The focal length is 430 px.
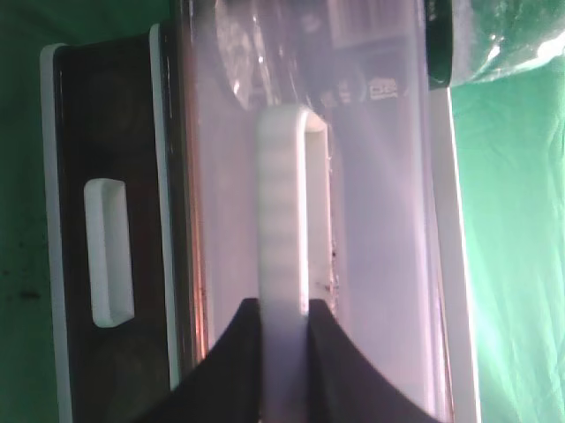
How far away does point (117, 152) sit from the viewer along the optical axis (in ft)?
1.11

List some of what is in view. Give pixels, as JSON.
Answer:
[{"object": "top drawer", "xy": [371, 221]}]

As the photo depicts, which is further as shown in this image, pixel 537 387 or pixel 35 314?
pixel 537 387

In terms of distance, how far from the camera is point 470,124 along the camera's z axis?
48.6cm

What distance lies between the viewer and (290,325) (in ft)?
0.32

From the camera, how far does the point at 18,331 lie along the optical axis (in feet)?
0.92

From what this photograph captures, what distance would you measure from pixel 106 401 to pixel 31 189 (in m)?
0.16

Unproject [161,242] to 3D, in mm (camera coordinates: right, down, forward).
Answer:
(-89, 34, 314)

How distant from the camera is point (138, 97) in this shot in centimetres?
34.3

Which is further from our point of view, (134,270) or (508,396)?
(508,396)

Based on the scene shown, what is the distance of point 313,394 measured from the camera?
0.09 meters

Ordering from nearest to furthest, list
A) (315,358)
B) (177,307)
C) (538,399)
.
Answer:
(315,358)
(177,307)
(538,399)

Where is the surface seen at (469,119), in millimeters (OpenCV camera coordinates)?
(206, -85, 487)

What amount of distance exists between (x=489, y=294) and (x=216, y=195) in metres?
0.34

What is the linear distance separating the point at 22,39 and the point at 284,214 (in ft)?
1.08

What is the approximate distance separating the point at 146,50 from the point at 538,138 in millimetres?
404

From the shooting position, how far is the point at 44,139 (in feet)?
1.13

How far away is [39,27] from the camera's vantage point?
355mm
